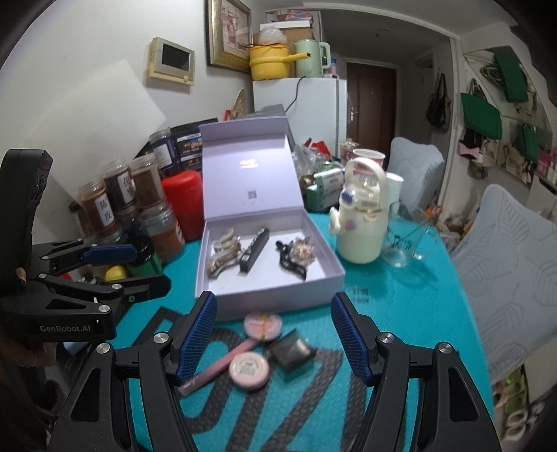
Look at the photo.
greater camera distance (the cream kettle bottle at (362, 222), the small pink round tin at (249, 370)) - the cream kettle bottle
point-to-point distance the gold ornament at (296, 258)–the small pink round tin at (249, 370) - 216 mm
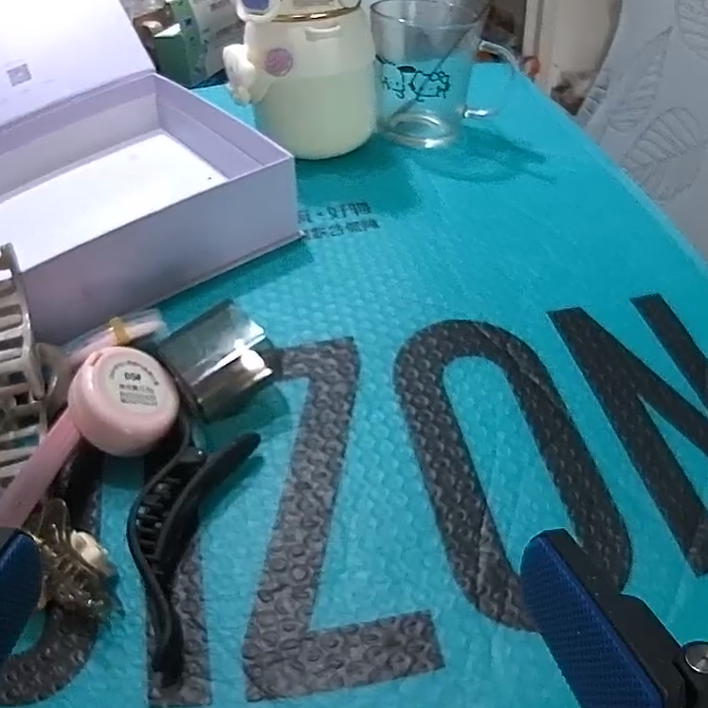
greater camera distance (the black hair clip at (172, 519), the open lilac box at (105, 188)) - the open lilac box
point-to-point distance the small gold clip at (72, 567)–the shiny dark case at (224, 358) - 111 mm
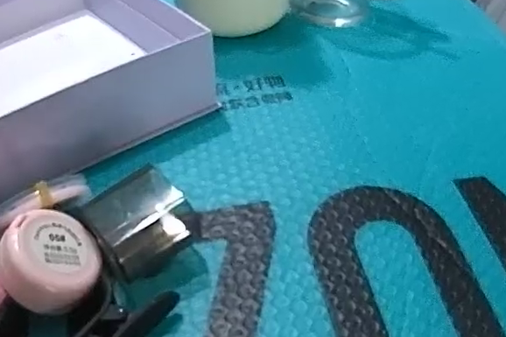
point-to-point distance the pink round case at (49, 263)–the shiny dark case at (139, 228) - 44 mm
